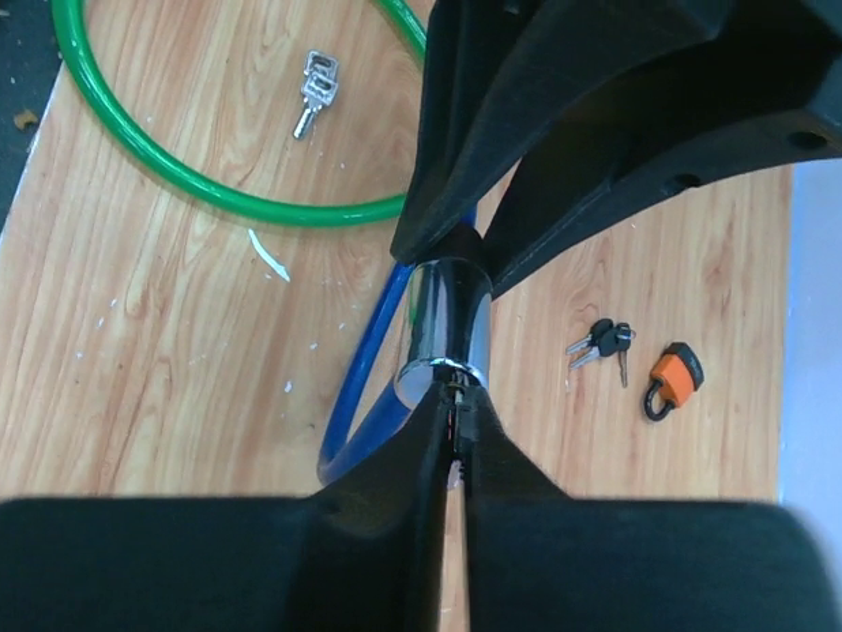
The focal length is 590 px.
The distance between the camera and the key at (602, 326) comes out to 47.5 centimeters.
Distance from the fingertips to the orange padlock: 40.4 centimeters.
Relative to the end effector, the key at (602, 326) falls on the right.
Along the tool axis, the chrome cylinder sits beyond the tool tip by 0.7 centimeters.
